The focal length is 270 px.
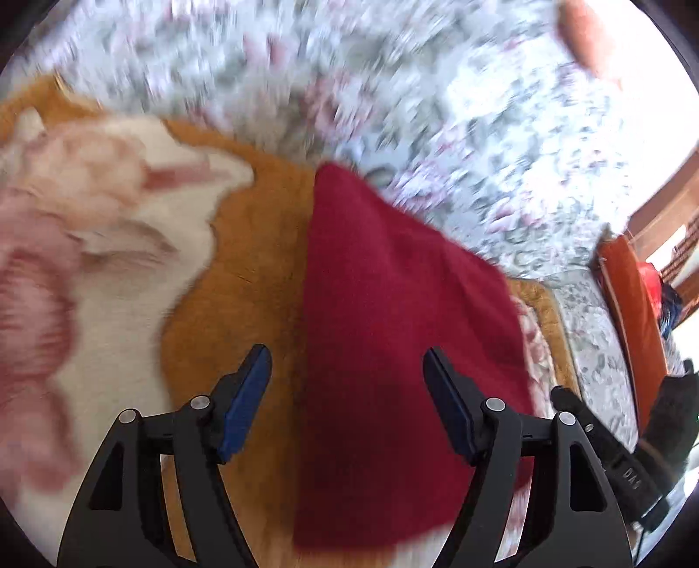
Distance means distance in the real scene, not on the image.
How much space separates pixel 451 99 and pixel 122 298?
397mm

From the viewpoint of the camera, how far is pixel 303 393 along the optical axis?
0.515 ft

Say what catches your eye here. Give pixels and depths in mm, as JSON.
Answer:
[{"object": "red garment", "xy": [393, 327], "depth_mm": 146}, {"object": "fuzzy orange-and-cream blanket", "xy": [244, 271], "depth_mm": 183}]

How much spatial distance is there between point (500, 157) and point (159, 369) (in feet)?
1.502

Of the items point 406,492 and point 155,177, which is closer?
point 406,492

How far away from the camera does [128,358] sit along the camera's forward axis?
0.108m

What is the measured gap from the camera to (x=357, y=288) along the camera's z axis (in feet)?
0.495

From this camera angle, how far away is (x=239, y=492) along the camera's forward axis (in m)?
0.104

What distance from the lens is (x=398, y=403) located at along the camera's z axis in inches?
4.89

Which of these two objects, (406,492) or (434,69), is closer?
(406,492)

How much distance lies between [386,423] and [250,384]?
7.0 centimetres

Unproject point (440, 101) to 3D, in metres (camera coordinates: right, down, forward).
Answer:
(0.119, -0.234, 0.267)

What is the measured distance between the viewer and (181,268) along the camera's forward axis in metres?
0.154

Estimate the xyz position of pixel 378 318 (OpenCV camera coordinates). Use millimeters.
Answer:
(18, 18, 145)

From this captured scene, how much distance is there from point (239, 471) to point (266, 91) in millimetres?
336

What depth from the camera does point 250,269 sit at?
7.34 inches

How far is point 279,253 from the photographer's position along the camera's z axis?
0.684ft
